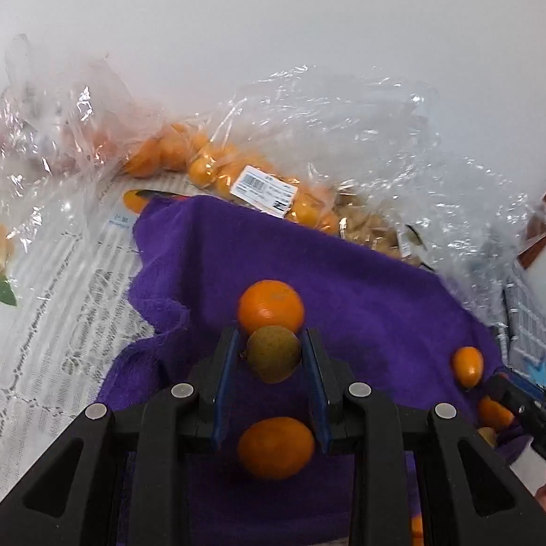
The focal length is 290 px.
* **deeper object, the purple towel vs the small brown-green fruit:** The purple towel
